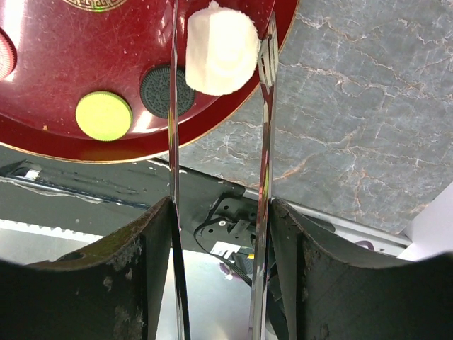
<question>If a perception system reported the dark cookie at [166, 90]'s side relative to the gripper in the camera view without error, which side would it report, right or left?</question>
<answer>left</answer>
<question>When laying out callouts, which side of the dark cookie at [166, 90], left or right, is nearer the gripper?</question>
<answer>right</answer>
